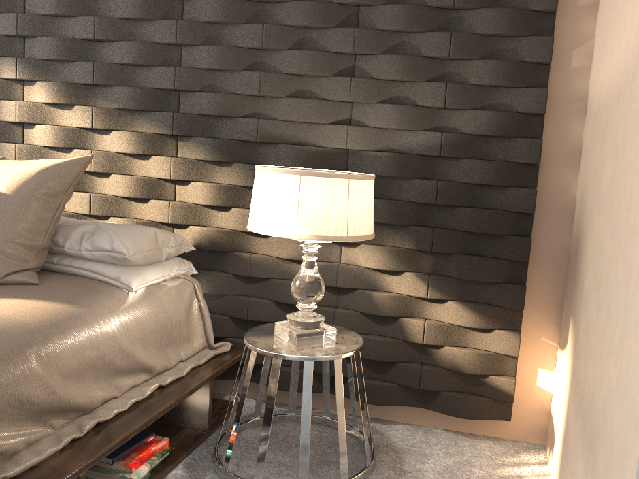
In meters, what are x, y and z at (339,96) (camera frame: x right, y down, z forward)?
(0.09, -0.60, 2.52)

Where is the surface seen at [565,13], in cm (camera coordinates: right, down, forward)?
(98, -90, 230)

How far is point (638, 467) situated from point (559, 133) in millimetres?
1630

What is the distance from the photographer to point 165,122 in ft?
9.05

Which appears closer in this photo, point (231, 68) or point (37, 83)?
point (231, 68)

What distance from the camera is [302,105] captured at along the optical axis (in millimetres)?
2555

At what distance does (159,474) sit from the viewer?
214 centimetres

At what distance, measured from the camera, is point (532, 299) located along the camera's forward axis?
2.46 metres

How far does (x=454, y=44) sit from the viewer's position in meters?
2.35

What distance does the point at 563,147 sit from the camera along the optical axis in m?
2.35

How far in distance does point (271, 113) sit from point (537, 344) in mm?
1517

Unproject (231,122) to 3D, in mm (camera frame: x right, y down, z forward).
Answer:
(-383, -518, 2692)

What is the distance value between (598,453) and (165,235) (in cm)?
189

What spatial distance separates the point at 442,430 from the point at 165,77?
6.53 feet

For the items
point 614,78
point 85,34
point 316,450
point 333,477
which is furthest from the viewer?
point 85,34

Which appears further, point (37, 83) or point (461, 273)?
point (37, 83)

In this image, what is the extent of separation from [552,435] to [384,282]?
918 millimetres

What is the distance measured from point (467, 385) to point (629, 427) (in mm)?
1446

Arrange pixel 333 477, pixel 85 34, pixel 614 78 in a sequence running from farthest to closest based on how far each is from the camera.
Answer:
pixel 85 34 → pixel 333 477 → pixel 614 78

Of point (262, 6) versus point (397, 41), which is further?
point (262, 6)

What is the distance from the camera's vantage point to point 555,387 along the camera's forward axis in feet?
7.78

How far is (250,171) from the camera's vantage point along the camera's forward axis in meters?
2.66

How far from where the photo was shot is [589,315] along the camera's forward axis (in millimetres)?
1706
